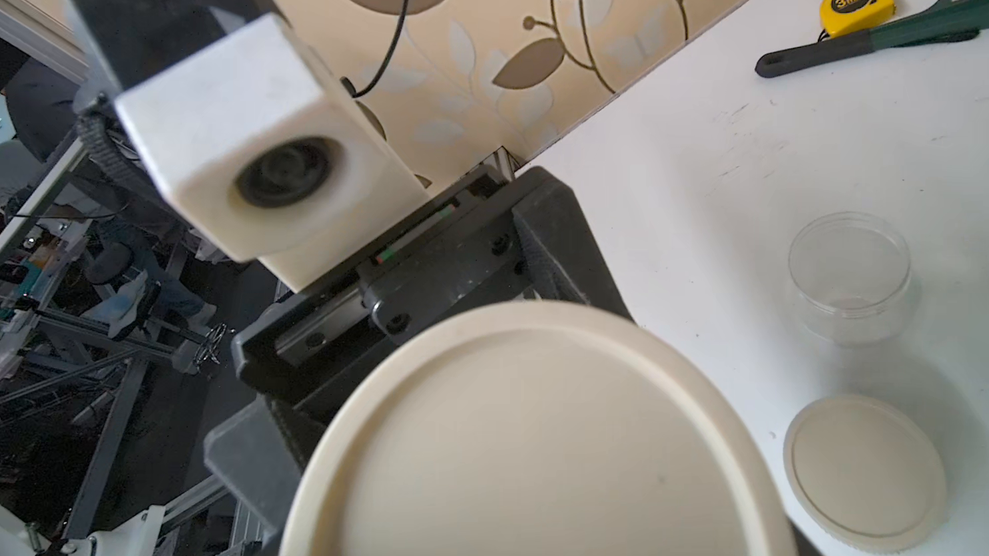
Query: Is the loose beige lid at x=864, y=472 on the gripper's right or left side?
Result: Right
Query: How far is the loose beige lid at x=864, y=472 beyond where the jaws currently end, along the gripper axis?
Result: 122 mm
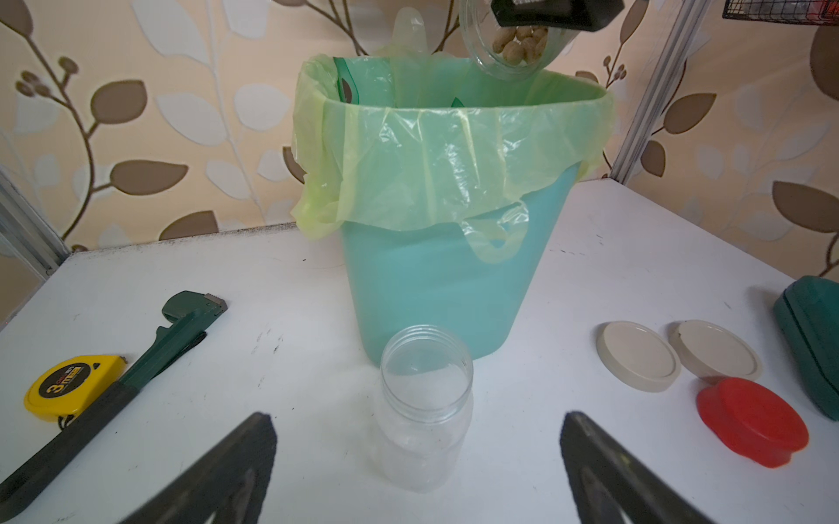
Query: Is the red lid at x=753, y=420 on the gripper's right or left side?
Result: Right
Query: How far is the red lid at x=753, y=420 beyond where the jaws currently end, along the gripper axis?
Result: 115 mm
